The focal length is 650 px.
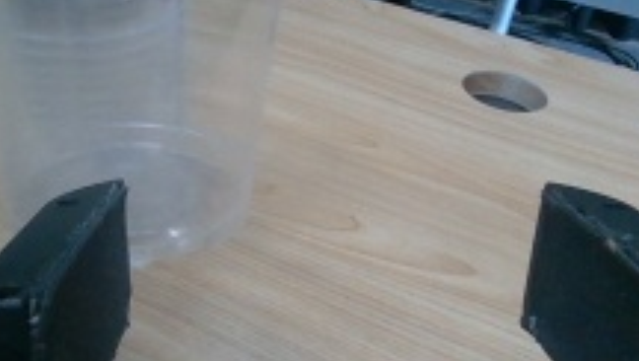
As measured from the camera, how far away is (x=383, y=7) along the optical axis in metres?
0.483

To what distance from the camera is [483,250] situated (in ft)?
0.902

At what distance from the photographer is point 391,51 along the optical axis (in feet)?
1.386

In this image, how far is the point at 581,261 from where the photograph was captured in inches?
3.56

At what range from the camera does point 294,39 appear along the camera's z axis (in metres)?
0.420

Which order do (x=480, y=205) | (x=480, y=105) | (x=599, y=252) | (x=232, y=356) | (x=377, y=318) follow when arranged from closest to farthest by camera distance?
(x=599, y=252), (x=232, y=356), (x=377, y=318), (x=480, y=205), (x=480, y=105)

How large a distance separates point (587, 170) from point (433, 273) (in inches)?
4.91

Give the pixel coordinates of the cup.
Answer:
(110,51)

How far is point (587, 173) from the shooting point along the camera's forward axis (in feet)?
1.091

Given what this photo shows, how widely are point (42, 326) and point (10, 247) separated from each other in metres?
0.015

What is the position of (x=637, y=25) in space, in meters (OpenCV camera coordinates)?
(0.929, -0.455, 1.981)

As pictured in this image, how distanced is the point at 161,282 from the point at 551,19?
6.685 ft

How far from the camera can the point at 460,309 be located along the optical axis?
24.6 centimetres

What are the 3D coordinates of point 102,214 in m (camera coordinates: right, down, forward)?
(-0.030, 0.005, 0.087)

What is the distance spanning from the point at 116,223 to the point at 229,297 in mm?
145

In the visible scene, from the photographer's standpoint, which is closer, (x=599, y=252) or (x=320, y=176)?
(x=599, y=252)

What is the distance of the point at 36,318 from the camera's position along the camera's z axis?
2.54 inches

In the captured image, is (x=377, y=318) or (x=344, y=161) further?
(x=344, y=161)
